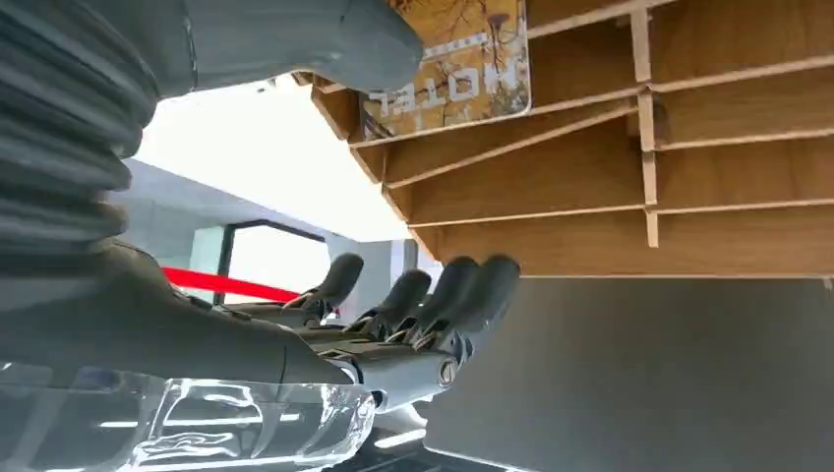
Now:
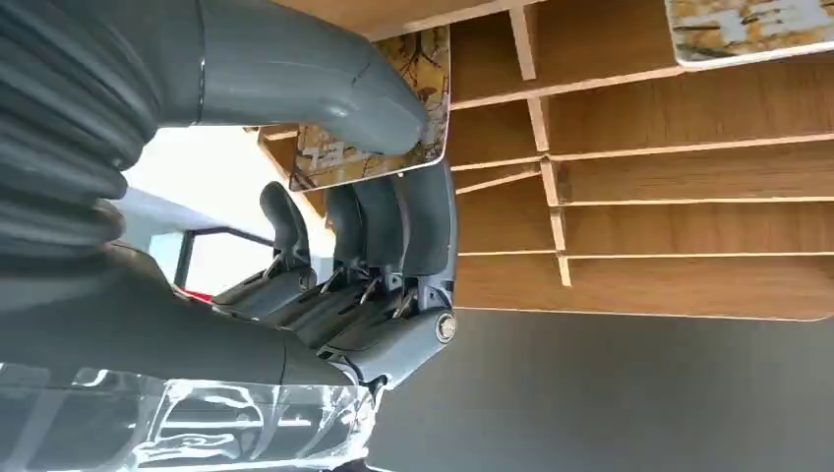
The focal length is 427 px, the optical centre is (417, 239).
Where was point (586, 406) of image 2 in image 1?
[669, 384]
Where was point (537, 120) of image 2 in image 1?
[640, 39]
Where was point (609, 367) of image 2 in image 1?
[692, 341]
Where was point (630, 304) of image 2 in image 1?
[733, 264]
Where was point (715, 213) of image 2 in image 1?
out of view
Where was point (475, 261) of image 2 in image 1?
[544, 225]
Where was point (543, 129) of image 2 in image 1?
[647, 50]
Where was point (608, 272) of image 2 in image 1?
[703, 230]
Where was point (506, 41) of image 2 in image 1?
out of view
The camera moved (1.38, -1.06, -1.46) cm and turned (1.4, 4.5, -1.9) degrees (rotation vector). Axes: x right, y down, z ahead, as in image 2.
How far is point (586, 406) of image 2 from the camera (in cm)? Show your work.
Match in image 1: (669, 384)
Lens distortion: small
Corrected for the turn = (669, 384) rotated by (-1.4, -4.5, 1.9) degrees = (623, 397)
Disparity in x = 623 - 586 = 37 px
Pixels from centre = 623 - 417 = 206 px
Depth = (focal length * move right - pixels from centre * move ahead) / disparity = (427 * 1.38 - 206 * (-1.46)) / 37 = (589.26 - (-300.76)) / 37 = 890.02 / 37 = 24.1 cm
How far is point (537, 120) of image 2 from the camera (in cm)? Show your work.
Match in image 1: (640, 39)
Lens distortion: small
Corrected for the turn = (640, 39) rotated by (-1.4, -4.5, 1.9) degrees = (603, 65)
Disparity in x = 603 - 537 = 66 px
Pixels from centre = 603 - 417 = 186 px
Depth = (focal length * move right - pixels from centre * move ahead) / disparity = (427 * 1.38 - 186 * (-1.46)) / 66 = (589.26 - (-271.56)) / 66 = 860.82 / 66 = 13.0 cm
